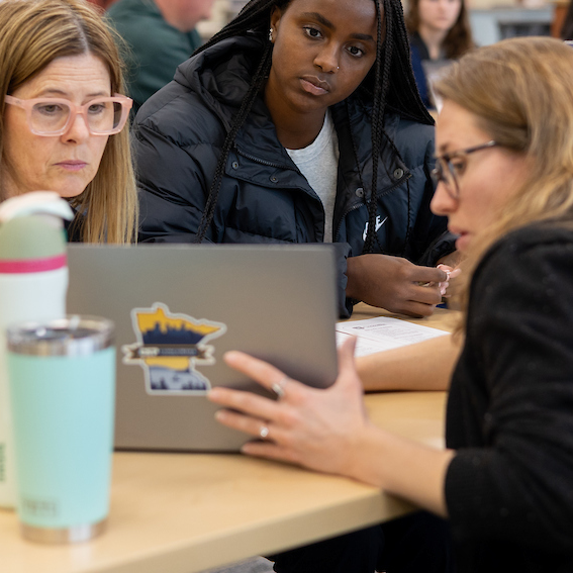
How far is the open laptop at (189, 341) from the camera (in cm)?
128.5
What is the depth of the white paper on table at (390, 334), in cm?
187.8
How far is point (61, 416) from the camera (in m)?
1.054
